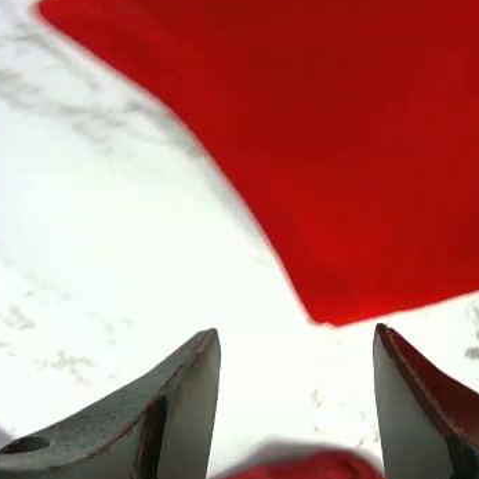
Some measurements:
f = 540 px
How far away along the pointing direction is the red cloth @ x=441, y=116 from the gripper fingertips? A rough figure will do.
About 0.03 m.
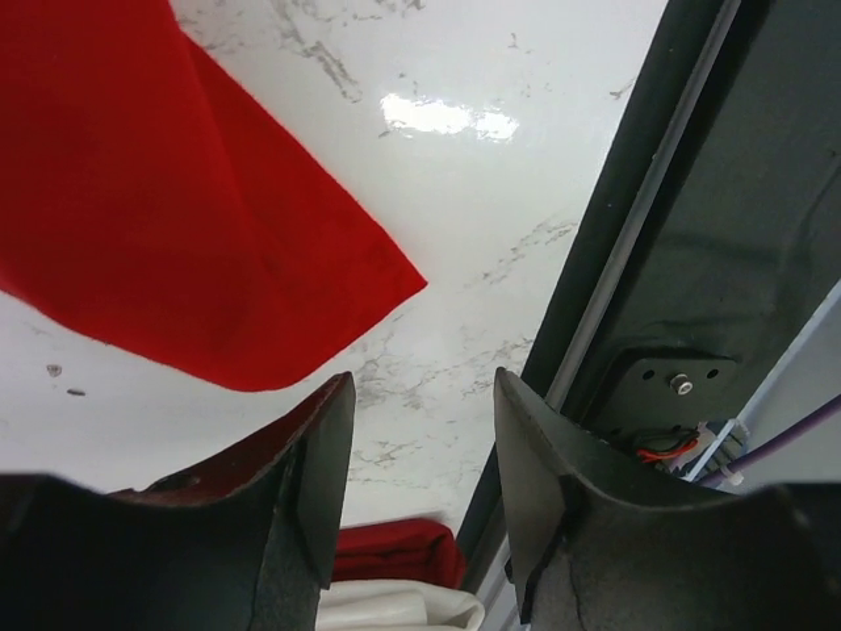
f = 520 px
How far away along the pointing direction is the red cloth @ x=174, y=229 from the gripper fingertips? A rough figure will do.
About 0.04 m.
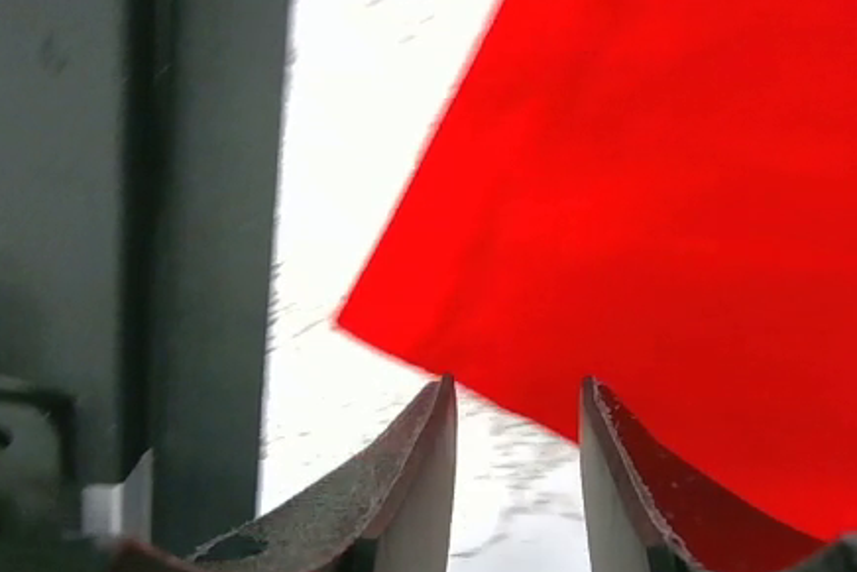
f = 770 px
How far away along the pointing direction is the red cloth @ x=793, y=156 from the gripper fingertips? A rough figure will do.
About 0.06 m.
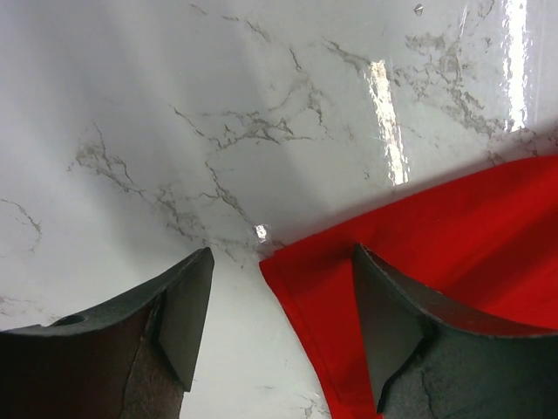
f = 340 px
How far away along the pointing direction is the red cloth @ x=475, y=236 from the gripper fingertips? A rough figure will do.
About 0.01 m.
